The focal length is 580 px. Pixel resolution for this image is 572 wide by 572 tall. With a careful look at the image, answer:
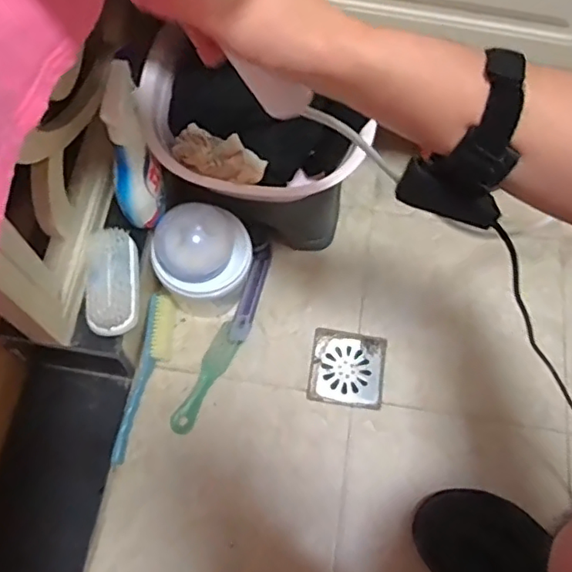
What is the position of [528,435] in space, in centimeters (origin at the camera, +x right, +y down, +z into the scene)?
(33.6, 20.8, 79.6)

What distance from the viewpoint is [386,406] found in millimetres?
798

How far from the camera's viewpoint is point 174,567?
2.293 ft

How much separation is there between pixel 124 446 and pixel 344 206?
1.574ft

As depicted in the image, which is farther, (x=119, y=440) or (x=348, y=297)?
(x=348, y=297)

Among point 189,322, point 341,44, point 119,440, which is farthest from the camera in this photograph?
point 189,322

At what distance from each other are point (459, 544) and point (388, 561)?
0.329ft

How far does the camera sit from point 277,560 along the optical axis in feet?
2.375

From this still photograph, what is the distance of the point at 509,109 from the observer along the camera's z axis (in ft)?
1.074

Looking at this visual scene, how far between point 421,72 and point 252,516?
601mm

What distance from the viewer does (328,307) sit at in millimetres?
853

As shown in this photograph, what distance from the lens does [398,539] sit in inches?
28.97

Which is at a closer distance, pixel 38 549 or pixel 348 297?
pixel 38 549

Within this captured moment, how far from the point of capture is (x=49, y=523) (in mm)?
713

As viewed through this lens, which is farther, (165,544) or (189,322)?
(189,322)

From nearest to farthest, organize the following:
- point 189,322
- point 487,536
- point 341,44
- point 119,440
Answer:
point 341,44, point 487,536, point 119,440, point 189,322

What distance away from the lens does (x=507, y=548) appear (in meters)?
0.654

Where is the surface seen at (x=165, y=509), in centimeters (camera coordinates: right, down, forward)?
(-15.2, 28.2, 72.5)

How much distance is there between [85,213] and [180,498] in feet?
1.229

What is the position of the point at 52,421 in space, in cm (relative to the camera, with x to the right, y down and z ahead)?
(-30.3, 17.6, 74.8)

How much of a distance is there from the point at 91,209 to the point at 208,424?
1.046ft

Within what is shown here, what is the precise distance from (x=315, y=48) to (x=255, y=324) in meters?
0.541

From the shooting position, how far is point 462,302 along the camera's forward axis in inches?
33.37
